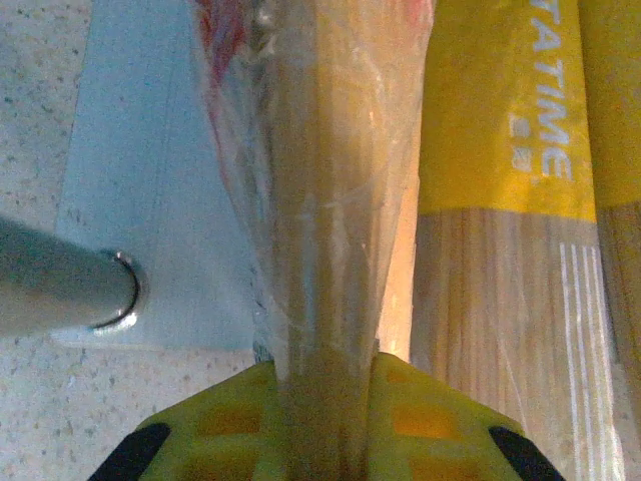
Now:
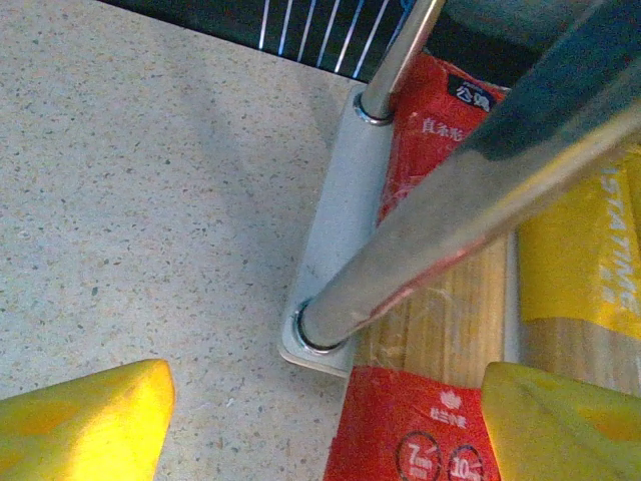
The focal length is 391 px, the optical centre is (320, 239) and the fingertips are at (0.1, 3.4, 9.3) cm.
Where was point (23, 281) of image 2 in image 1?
out of view
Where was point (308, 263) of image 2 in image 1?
[70, 206]
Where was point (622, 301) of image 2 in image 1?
[544, 164]
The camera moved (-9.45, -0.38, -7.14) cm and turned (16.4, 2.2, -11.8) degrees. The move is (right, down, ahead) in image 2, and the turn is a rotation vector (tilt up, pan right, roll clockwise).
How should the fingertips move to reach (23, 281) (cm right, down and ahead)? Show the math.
In image 1: out of view, so can't triangulate
Estimated depth ≈ 23.4 cm
Right of the camera ≈ -18.0 cm
Down from the camera ≈ 2.5 cm
Offset = (right, down, depth) − fingertips = (-18.0, 2.5, 23.4) − (0.1, 3.4, 9.3) = (-18.1, -0.9, 14.1) cm
Between the fingers? no
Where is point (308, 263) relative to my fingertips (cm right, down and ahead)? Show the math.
In image 1: (70, 206)
Lens distortion: small
Without the rotation = (70, 206) rotated by (-16.4, -2.2, 11.8) degrees = (50, 265)
Shift in x = 50 − 308 = -258 px
Pixels from centre = 50 − 320 = -270 px
Depth = (focal length × move right − pixels from centre × move ahead) / shift = (391 × (-9.45) − (-270) × (-7.14)) / (-258) = (-3694.95 − 1927.8) / (-258) = -5622.75 / (-258) = 21.8 cm
Right of the camera = (x − centre x) × depth / focal length = (308 − 320) × 21.8 / 391 = -0.7 cm
Down from the camera = (y − centre y) × depth / focal length = (263 − 239) × 21.8 / 391 = 1.3 cm
Offset = (right, down, depth) − fingertips = (-0.7, 1.3, 21.8) − (0.1, 3.4, 9.3) = (-0.8, -2.1, 12.5) cm
Between the fingers? no
